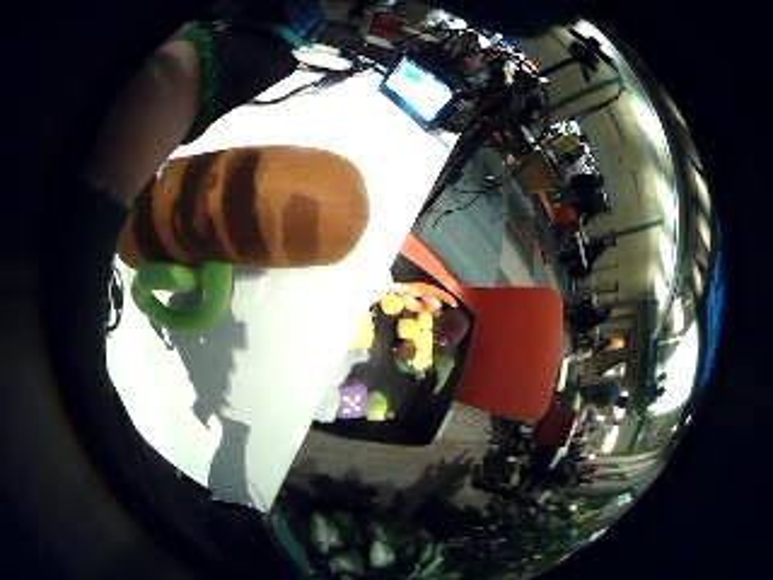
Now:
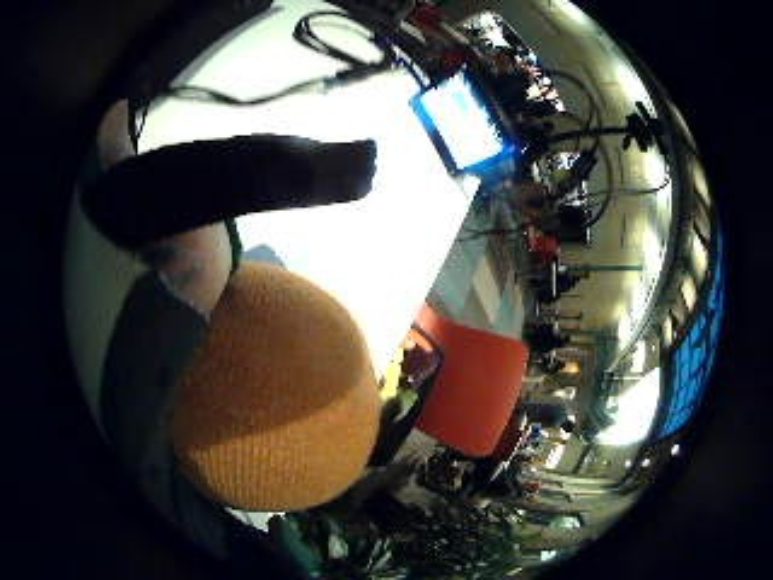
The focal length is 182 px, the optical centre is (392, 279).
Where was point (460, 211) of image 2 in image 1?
[439, 153]
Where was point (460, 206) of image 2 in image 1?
[439, 150]
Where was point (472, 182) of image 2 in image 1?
[448, 136]
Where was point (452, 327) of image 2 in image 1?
[479, 289]
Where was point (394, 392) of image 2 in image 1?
[430, 361]
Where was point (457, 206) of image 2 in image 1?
[438, 151]
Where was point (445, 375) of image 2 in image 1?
[479, 336]
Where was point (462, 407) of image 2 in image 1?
[503, 367]
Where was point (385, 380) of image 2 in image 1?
[417, 346]
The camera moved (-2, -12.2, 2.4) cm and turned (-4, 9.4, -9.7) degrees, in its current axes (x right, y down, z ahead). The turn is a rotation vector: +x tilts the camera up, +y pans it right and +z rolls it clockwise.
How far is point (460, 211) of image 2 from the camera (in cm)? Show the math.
Match in image 1: (439, 153)
Lens distortion: too large to triangulate
Depth ≈ 24.0 cm
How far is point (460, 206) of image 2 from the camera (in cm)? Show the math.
Match in image 1: (439, 150)
Lens distortion: too large to triangulate
Depth ≈ 24.0 cm
